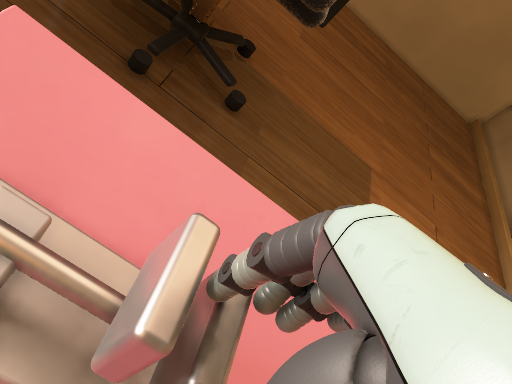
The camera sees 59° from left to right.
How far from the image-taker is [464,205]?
9.064 feet

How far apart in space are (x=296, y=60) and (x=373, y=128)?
1.894 ft

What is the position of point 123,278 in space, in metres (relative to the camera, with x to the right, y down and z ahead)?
(-0.078, 0.051, 0.268)

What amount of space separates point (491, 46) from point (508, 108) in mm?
544

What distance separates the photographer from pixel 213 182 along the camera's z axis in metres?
0.36

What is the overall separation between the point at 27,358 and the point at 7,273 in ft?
0.14

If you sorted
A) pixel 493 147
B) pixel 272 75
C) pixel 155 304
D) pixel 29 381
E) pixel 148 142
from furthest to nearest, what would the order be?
1. pixel 493 147
2. pixel 272 75
3. pixel 148 142
4. pixel 29 381
5. pixel 155 304

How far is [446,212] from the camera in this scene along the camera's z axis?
2.54 meters

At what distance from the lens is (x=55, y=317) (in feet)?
0.76

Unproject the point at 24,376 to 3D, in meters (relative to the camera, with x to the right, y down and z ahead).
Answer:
(-0.108, 0.086, 0.211)

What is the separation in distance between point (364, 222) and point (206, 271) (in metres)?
0.20

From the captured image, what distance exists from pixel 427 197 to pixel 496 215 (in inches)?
28.09

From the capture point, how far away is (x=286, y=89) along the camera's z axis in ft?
7.03

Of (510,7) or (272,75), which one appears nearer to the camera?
(272,75)

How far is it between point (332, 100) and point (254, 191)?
6.872 ft

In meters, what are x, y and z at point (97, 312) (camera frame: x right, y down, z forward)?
(-0.077, 0.059, 0.221)

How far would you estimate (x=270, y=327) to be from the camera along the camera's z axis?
1.061 ft

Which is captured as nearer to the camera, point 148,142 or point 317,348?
point 317,348

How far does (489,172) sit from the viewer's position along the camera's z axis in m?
3.18

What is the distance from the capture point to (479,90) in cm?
356.6

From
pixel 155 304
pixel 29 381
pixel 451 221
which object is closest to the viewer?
pixel 155 304

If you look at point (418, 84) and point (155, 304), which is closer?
point (155, 304)

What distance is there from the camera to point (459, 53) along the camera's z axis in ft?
11.23
